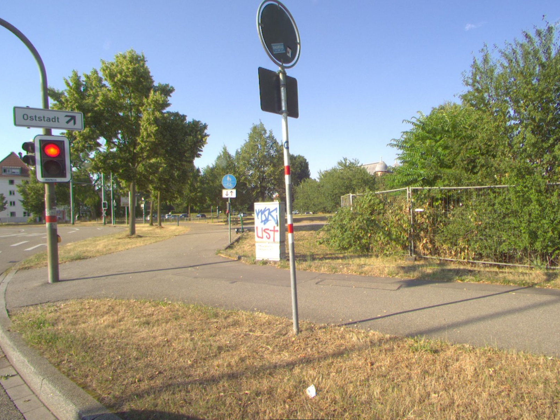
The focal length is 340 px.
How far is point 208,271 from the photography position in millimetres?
8248

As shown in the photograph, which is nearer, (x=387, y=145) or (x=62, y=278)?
(x=62, y=278)

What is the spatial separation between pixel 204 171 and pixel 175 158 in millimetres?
25029

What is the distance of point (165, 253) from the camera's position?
1239 centimetres

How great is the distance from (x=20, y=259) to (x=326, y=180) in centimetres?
6248

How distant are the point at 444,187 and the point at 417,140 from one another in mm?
2634

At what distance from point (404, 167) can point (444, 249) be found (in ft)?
8.40

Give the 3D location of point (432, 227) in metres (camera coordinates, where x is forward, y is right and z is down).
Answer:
(9.23, 4.21, 0.46)

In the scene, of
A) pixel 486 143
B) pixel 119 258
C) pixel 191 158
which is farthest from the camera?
pixel 191 158

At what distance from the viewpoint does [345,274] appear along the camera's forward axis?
730 cm

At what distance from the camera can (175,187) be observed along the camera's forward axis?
2846 centimetres

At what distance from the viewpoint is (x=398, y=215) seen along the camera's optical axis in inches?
361

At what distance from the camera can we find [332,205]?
60825 millimetres

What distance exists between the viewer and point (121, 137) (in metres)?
18.8

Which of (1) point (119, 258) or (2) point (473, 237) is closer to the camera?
(2) point (473, 237)

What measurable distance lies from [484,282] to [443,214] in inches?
173

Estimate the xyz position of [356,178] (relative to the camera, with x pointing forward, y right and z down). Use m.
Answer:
(58.68, 13.15, -5.21)

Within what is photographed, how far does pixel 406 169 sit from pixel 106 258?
1002cm

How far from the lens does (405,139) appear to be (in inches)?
440

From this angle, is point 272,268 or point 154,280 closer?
point 154,280

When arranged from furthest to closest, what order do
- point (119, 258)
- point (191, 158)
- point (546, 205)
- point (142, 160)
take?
1. point (142, 160)
2. point (191, 158)
3. point (119, 258)
4. point (546, 205)

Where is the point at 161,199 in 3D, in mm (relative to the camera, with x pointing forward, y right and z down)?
(31906, -10677, -887)

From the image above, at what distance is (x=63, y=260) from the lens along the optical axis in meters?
11.3
